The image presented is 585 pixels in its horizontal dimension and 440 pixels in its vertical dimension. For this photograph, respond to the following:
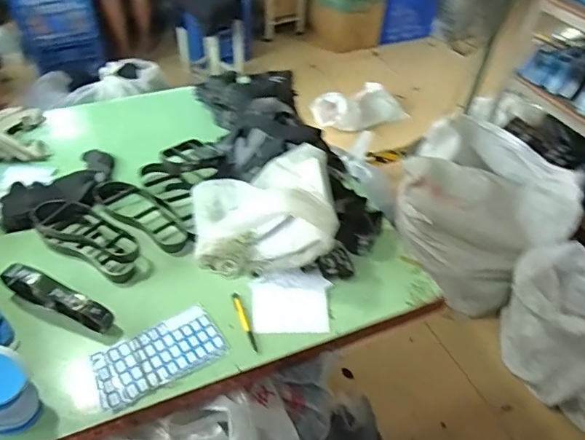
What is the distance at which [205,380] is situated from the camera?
863mm

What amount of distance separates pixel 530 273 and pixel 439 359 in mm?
463

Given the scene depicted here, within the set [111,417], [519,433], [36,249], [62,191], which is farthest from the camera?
[519,433]

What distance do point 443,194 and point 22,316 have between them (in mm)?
1389

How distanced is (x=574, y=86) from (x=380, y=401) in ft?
4.131

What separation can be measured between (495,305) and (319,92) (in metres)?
1.685

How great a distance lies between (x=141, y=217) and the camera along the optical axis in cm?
112.7

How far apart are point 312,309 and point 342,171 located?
0.462 meters

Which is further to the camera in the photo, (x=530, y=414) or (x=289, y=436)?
(x=530, y=414)

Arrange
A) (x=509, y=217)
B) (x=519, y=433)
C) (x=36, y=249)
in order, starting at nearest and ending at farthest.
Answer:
1. (x=36, y=249)
2. (x=519, y=433)
3. (x=509, y=217)

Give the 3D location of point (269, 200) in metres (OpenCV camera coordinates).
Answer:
(-0.046, -0.039, 0.932)

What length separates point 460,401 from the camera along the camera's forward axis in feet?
5.266

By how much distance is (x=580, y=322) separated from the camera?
1438mm

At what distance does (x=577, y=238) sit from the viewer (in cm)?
164.3

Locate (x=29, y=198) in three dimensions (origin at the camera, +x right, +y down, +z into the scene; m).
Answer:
(-0.626, -0.051, 1.110)

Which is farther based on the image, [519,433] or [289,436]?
[519,433]

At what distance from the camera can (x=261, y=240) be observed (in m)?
1.071

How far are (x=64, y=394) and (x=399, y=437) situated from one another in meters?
1.096

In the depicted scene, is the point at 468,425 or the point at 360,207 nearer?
the point at 360,207

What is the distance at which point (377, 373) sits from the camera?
1671 mm

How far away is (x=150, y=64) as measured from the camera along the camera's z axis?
226.2cm

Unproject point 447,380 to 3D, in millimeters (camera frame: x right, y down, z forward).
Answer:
(549, 570, 1657)

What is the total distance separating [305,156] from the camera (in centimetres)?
107.7
